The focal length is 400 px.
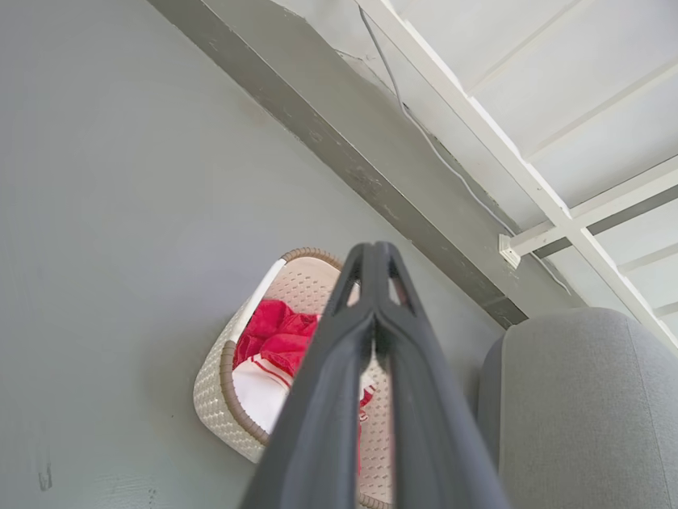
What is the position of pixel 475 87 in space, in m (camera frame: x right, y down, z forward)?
(0.267, -0.328, 0.742)

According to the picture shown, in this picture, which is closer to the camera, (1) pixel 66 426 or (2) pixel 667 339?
(1) pixel 66 426

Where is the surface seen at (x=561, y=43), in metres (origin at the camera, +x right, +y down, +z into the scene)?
(0.506, -0.481, 0.835)

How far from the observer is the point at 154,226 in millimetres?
524

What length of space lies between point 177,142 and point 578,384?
0.700 metres

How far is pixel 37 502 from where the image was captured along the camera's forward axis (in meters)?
0.352

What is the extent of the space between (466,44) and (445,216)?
0.425m

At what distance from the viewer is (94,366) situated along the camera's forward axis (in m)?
0.423

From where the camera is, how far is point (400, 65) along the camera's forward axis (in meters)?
0.953

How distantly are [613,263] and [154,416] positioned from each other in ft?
3.296

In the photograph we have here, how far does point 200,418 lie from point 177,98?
483 millimetres

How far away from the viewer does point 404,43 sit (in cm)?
71.6

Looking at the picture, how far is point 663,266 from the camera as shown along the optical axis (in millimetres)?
966

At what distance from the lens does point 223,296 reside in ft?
1.786

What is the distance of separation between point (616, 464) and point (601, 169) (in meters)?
0.801

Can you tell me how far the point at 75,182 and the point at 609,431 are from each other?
74.7cm

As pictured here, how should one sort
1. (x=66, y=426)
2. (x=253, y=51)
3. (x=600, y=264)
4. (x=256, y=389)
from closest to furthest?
(x=66, y=426), (x=256, y=389), (x=253, y=51), (x=600, y=264)

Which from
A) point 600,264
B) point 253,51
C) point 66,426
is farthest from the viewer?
point 600,264

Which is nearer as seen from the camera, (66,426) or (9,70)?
(66,426)

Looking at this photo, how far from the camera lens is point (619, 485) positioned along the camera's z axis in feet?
1.480

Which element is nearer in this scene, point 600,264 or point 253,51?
point 253,51

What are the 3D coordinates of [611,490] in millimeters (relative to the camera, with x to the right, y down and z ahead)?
(324, 283, 453)

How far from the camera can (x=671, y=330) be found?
1.023m
